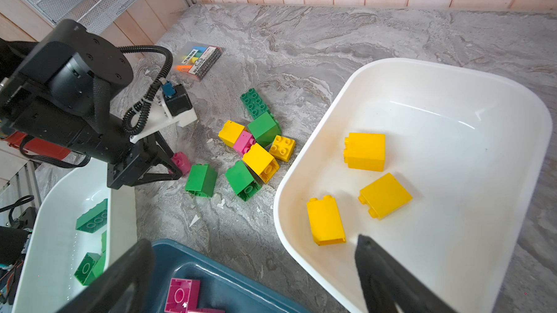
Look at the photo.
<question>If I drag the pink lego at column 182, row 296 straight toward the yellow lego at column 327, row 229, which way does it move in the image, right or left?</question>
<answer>Right.</answer>
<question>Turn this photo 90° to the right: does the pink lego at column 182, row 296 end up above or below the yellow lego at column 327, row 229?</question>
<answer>Above.</answer>
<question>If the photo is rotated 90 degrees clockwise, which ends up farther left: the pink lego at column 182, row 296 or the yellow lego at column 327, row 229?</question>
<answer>The pink lego.</answer>
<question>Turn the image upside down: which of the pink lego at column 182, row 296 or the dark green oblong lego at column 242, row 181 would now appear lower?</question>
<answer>The dark green oblong lego.</answer>
